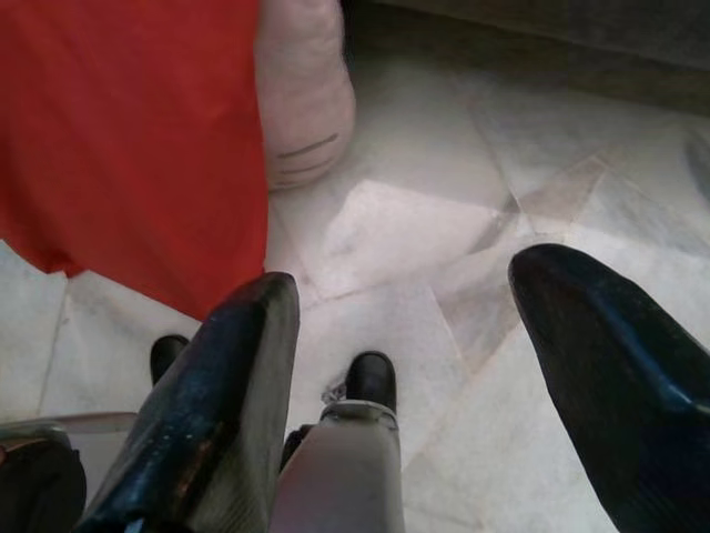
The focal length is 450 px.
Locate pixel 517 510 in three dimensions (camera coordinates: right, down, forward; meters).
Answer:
(0.238, 0.358, 0.632)

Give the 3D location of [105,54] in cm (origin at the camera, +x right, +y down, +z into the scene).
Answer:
(-16.4, -13.8, 30.0)

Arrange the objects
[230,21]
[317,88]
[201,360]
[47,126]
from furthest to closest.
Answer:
1. [317,88]
2. [47,126]
3. [230,21]
4. [201,360]

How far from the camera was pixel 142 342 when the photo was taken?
67.8 centimetres

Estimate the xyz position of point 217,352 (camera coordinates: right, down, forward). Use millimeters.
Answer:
(-19, 13, 63)

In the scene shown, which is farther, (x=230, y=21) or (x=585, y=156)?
(x=585, y=156)

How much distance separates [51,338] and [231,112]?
55.9 centimetres

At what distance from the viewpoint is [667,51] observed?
406 mm

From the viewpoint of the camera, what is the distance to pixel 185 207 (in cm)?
41.7

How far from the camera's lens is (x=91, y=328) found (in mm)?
686

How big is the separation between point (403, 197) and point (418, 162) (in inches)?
2.21

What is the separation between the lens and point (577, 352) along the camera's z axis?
0.075m

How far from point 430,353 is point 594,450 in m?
0.583

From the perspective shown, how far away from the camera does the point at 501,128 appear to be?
2.156 ft

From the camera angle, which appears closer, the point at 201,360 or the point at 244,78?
the point at 201,360

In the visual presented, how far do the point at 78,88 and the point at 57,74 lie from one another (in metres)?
0.014

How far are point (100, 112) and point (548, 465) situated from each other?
685 mm

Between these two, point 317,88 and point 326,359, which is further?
point 326,359

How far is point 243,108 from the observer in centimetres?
35.6

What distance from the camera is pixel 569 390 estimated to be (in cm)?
8.0

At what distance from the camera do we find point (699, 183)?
63.7 centimetres

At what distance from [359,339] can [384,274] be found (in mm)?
100

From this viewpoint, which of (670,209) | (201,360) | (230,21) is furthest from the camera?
(670,209)
